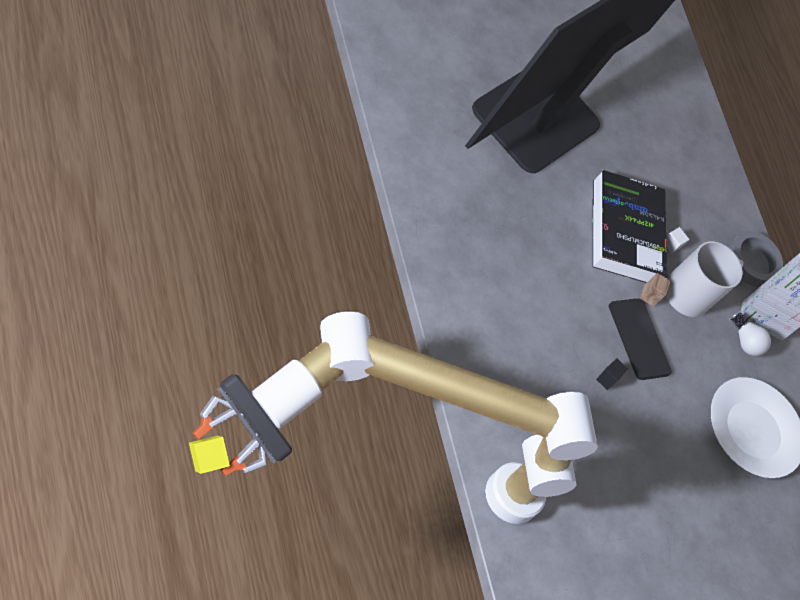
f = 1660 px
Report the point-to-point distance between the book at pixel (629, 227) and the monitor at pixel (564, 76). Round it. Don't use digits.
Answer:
Twenty-nine centimetres
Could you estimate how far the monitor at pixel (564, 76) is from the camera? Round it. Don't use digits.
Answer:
Two hundred eighty-three centimetres
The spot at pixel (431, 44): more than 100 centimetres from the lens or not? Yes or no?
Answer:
Yes
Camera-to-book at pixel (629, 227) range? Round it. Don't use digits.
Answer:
Two hundred ninety centimetres
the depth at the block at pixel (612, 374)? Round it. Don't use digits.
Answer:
Two hundred seventy-two centimetres
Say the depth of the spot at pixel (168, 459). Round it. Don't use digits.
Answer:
Three hundred sixteen centimetres
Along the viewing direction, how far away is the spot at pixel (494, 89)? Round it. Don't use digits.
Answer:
Two hundred ninety-six centimetres
